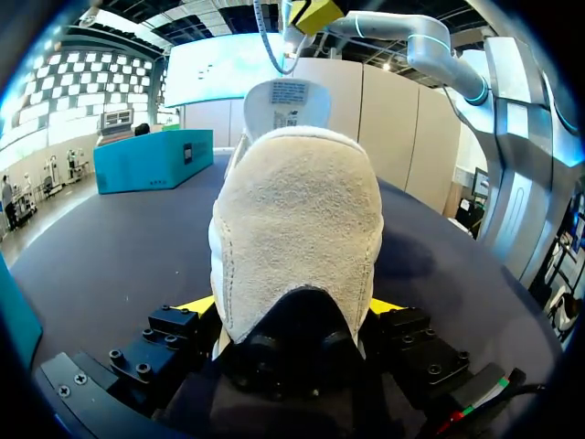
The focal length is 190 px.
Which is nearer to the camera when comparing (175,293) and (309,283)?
(309,283)

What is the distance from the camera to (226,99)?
1293mm

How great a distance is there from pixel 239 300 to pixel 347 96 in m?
2.369

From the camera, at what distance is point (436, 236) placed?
0.264 m

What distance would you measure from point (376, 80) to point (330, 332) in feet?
8.401

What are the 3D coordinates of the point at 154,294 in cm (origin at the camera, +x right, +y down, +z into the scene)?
(-11.9, 6.2, 12.9)

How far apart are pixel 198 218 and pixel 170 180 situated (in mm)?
208

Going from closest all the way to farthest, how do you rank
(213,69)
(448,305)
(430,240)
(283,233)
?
(283,233)
(448,305)
(430,240)
(213,69)

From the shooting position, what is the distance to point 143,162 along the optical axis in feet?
1.141

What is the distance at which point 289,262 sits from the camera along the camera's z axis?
6.1 cm

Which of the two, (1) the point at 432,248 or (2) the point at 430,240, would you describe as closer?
(1) the point at 432,248

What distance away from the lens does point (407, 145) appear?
1.994m

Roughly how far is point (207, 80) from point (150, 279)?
1.701 meters

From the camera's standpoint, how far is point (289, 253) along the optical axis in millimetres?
61

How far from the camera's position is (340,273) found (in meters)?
0.063

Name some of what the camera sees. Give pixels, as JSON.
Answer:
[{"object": "tongue", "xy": [288, 96]}]

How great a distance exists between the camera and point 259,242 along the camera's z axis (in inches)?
2.41

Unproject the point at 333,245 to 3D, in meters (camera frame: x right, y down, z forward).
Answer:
(0.014, 0.007, 0.062)
